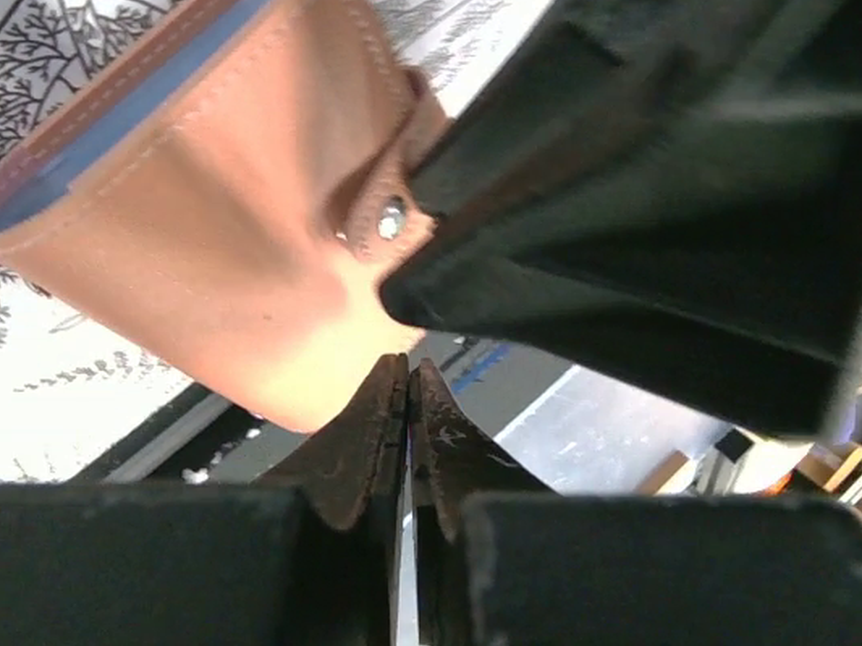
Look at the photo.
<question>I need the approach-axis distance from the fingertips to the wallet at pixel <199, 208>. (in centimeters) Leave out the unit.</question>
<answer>0.8</answer>
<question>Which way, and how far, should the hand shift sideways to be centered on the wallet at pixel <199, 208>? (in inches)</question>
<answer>1.4 left</answer>
